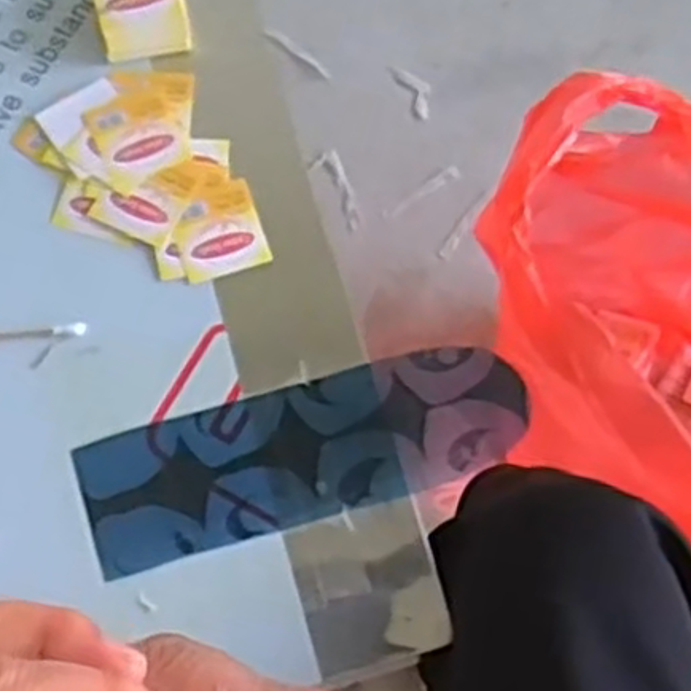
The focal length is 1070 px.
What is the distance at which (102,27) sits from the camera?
1.671 ft

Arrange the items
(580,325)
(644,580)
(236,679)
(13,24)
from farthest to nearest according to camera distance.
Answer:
(580,325) → (13,24) → (644,580) → (236,679)

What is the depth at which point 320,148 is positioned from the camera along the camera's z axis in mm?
1025

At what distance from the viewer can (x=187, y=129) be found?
20.01 inches

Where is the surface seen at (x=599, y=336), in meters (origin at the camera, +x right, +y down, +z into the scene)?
(0.157, -0.005, 0.665)

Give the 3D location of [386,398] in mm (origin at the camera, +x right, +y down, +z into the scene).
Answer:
(18, 23, 466)

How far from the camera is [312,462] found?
0.456 meters

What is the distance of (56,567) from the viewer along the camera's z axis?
1.429 feet

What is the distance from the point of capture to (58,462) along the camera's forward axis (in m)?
0.450

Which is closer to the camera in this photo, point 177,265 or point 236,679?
point 236,679

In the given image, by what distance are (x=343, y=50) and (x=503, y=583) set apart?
77.0 cm

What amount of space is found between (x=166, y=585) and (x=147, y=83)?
0.239 m

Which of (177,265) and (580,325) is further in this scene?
(580,325)

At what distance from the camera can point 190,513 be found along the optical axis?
1.467 ft

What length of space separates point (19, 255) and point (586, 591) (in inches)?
11.21

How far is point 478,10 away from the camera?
1.107 meters

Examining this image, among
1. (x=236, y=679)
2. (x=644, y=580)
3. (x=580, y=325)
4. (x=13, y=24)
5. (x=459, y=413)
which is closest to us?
(x=236, y=679)

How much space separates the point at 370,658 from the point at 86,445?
14.9 cm

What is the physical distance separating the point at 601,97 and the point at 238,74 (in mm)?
303

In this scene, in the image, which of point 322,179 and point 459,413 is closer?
point 459,413

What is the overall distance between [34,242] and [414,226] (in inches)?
22.22

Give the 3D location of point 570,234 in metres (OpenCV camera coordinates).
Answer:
(0.164, -0.080, 0.784)

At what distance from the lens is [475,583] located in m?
0.428
